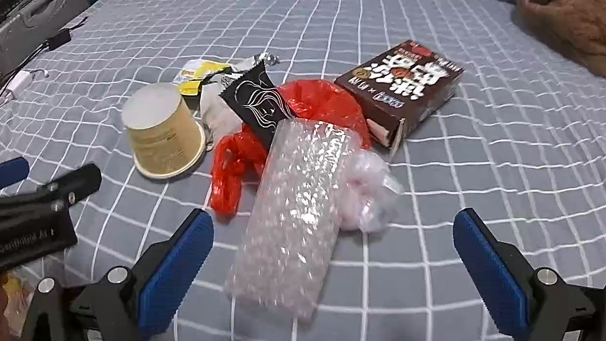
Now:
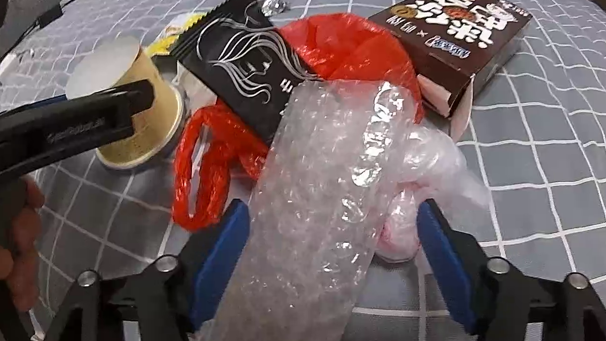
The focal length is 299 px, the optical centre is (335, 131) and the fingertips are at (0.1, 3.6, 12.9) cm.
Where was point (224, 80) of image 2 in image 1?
[251, 117]
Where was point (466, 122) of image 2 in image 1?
[401, 150]
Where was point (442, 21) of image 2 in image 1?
[388, 80]
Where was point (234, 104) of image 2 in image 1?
[257, 131]
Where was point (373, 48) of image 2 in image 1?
[336, 102]
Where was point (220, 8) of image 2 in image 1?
[245, 73]
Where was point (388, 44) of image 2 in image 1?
[346, 100]
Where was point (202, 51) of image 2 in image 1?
[238, 98]
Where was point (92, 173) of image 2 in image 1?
[133, 180]
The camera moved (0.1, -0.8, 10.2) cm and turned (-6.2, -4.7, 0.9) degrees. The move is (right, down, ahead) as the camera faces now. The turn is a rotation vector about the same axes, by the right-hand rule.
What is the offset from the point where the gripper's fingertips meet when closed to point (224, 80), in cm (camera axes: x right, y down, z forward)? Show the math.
In image 1: (251, 117)
Lens distortion: small
Without the rotation = (251, 117) rotated by (6.2, 4.7, -0.9) degrees = (276, 86)
Shift in x = 276 − 224 = 52 px
Pixels from centre = 276 − 335 = -59 px
Depth = (focal length × move right − pixels from centre × move ahead) ÷ shift = (299 × 0.1 − (-59) × 10.2) ÷ 52 = (29.9 − (-601.8)) ÷ 52 = 631.7 ÷ 52 = 12.1 cm
Right of the camera ≈ -4.8 cm
Down from the camera ≈ -2.2 cm
From the fingertips = (right, down, depth) − fingertips = (-4.8, -2.2, 12.1) − (0.1, 3.6, 12.9) = (-4.9, -5.8, -0.8) cm
Would closing now pinch that exact spot? no
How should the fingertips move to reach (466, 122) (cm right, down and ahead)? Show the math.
In image 1: (401, 150)
Lens distortion: too large to triangulate
Estimated depth ≈ 18.1 cm
Right of the camera ≈ 8.5 cm
Down from the camera ≈ -0.5 cm
From the fingertips = (right, down, depth) − fingertips = (8.5, -0.5, 18.1) − (0.1, 3.6, 12.9) = (8.4, -4.1, 5.2) cm
Would closing now pinch that exact spot? no
